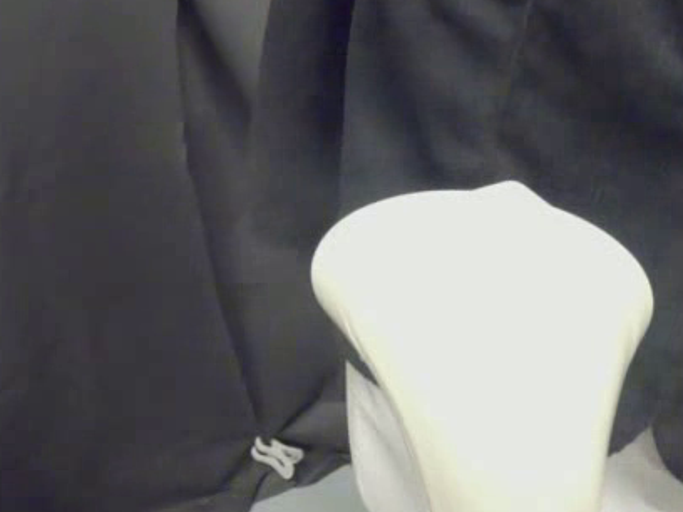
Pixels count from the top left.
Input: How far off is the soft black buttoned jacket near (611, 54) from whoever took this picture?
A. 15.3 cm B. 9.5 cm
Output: A
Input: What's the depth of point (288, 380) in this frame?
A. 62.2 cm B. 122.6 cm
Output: B
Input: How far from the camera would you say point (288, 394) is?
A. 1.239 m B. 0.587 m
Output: A
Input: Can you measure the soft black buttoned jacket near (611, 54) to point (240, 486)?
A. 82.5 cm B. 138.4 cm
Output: B
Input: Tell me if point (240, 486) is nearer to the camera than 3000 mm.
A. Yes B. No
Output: A
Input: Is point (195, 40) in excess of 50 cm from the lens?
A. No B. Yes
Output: B
